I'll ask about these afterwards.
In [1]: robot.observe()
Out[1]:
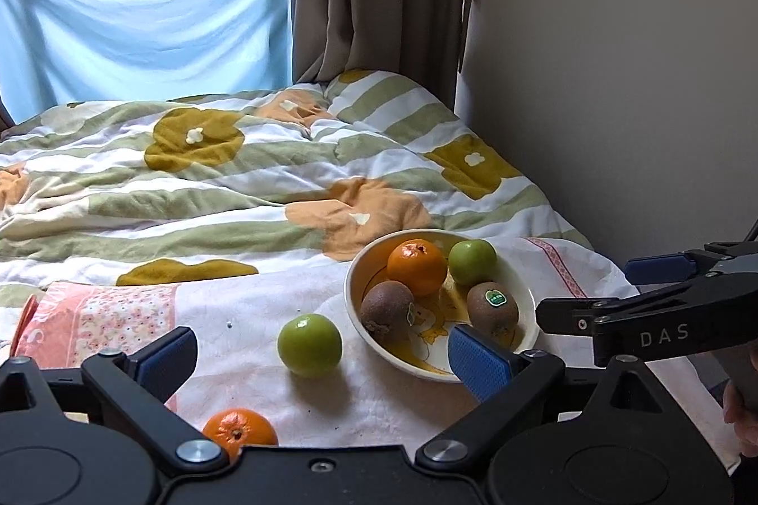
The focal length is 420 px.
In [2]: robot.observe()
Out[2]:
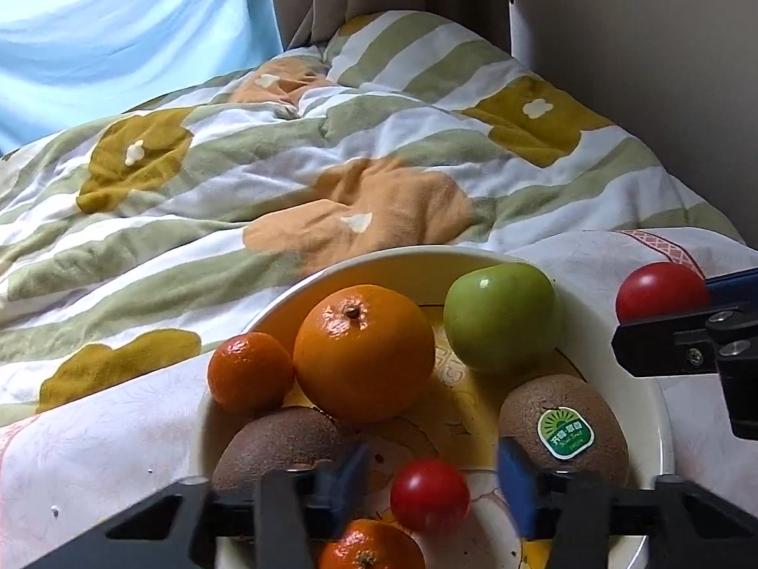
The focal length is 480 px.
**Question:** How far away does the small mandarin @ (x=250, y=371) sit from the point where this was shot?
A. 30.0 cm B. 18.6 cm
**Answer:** B.

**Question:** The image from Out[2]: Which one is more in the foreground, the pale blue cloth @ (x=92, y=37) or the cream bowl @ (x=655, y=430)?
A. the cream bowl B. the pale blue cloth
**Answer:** A.

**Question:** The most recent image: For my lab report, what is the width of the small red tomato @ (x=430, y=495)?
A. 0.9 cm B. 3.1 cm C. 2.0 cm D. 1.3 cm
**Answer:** B.

